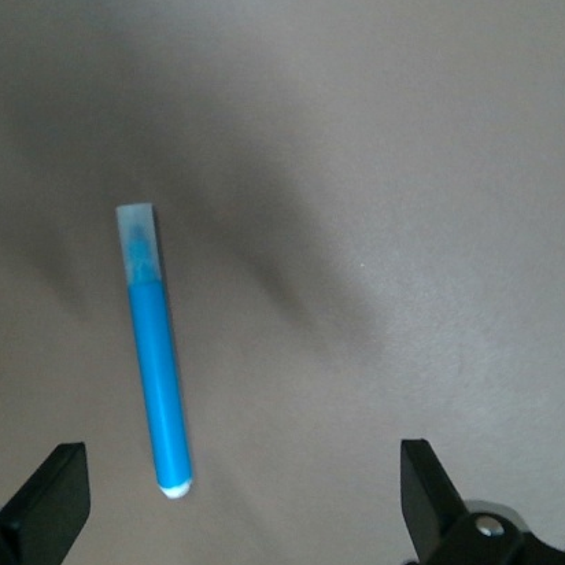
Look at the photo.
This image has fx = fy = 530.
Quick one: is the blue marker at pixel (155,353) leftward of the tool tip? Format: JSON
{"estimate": true}

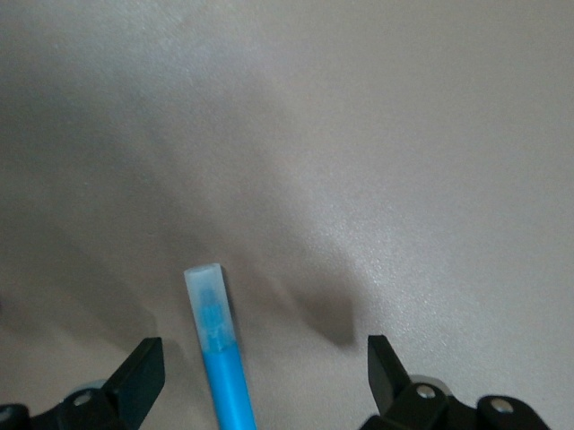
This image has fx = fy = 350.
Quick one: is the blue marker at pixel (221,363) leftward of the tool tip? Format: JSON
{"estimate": true}

